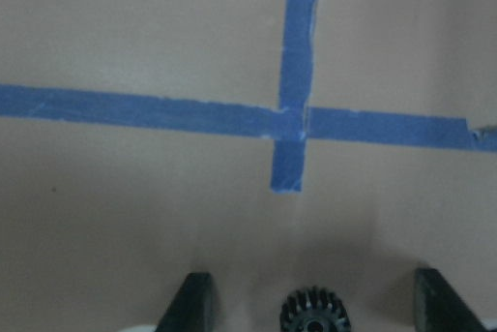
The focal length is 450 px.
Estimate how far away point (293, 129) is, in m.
0.14
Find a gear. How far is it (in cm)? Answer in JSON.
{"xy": [314, 321], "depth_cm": 14.0}
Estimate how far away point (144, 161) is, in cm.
14.1
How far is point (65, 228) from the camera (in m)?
0.14
